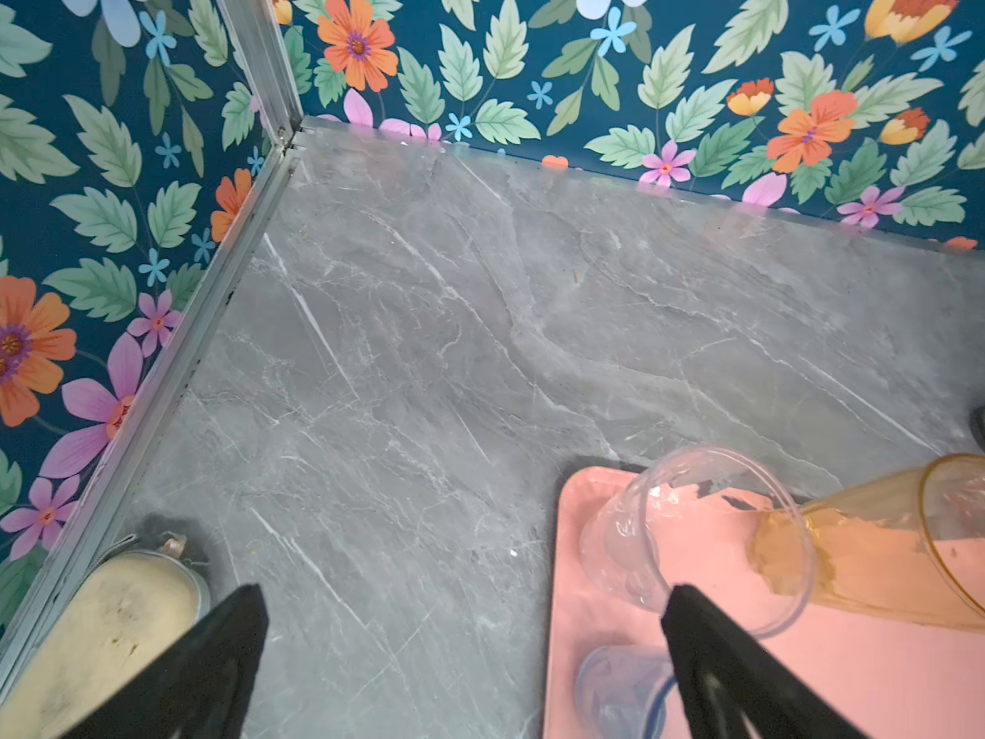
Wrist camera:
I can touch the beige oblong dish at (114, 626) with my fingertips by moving 21.4 cm to the left, 15.0 cm down and 9.3 cm forward.
